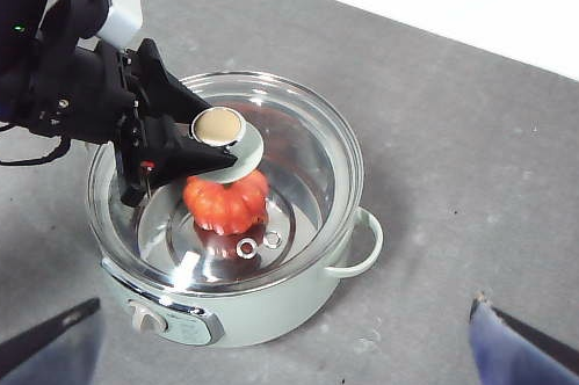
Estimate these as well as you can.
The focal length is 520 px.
Compared with the fingertips, the pot seen at 258,306 sits off to the side by 2.4 cm left.
The distance between the camera and the pot seen at 258,306 comes out to 42.8 cm.
To be in line with the orange pumpkin seen at 224,202, the fingertips should slide 5.8 cm left.
Moving straight along its axis, the tool tip reaches the level of the orange pumpkin seen at 224,202 after 33.2 cm.
